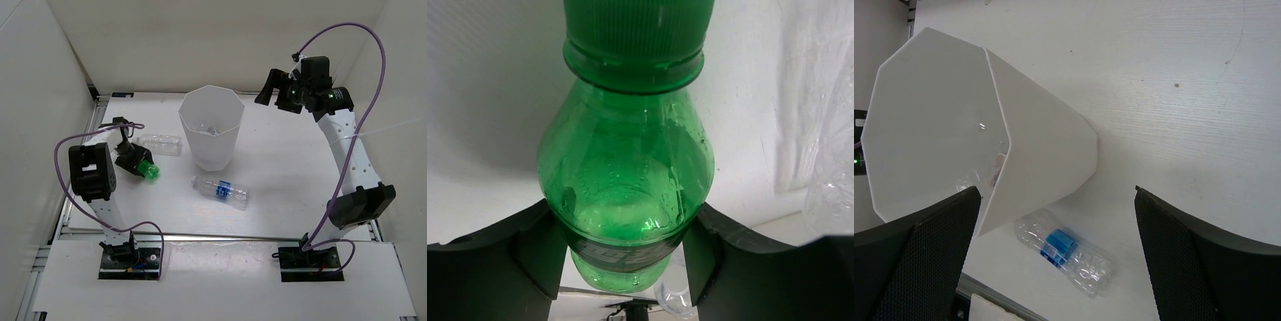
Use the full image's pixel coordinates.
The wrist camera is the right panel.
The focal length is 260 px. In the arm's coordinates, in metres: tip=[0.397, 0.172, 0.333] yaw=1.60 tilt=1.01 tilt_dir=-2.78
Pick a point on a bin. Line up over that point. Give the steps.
Bin: at (1047, 154)
Where the gripper would land: (1152, 181)
Gap right in the picture ≈ -0.070 m
Gap up in the picture ≈ 0.032 m
Picture right, in the arm's axes = (cos(yaw), sin(yaw)) = (cos(1.60), sin(1.60)) = (-0.029, 1.000)
Picture up, in the arm's axes = (-sin(yaw), cos(yaw)) = (-1.000, -0.029)
Move = gap right * picture right + gap up * picture up = -0.070 * (-0.029, 1.000) + 0.032 * (-1.000, -0.029) = (-0.030, -0.071) m
Target = tip + move = (0.397, 0.172) + (-0.030, -0.071) = (0.367, 0.101) m
Length of the move = sqrt((-0.030)^2 + (-0.071)^2) = 0.077 m
Already lined up (within 0.02 m)? 0.077 >= 0.02, so no
